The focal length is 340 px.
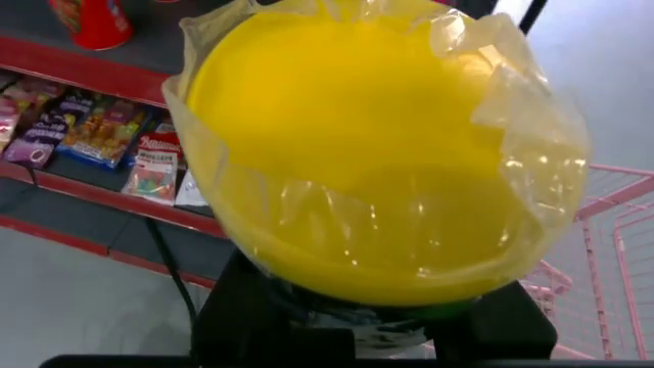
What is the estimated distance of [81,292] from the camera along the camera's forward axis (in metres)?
1.151

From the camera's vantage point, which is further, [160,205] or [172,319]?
[172,319]

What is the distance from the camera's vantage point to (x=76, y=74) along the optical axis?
0.410 metres

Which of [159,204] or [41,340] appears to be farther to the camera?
[41,340]

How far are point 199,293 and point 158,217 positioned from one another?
1.567 feet

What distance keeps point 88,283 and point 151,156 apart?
69.5 cm

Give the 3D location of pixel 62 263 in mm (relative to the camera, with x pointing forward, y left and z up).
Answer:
(1192, 929, -270)

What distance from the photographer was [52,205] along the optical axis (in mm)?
1174

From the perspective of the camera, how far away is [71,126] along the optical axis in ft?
2.779

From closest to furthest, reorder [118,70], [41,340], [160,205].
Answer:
[118,70] → [160,205] → [41,340]

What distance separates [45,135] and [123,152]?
21.8 centimetres

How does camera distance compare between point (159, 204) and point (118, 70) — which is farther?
point (159, 204)

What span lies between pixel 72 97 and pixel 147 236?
0.472 metres

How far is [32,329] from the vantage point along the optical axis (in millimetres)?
1097

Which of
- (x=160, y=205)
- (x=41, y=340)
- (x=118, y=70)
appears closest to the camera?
(x=118, y=70)

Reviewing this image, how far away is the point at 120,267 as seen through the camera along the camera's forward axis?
1.193m

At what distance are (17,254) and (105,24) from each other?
125.6 cm

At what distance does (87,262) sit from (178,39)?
112.0 centimetres

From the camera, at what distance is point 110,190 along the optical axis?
2.530 feet

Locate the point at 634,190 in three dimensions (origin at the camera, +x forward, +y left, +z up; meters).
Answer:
(0.671, -0.604, -0.008)

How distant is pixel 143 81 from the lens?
1.285ft

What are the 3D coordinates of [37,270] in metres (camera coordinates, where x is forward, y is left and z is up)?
(1.180, 1.007, -0.291)

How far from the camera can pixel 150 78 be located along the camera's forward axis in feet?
1.271
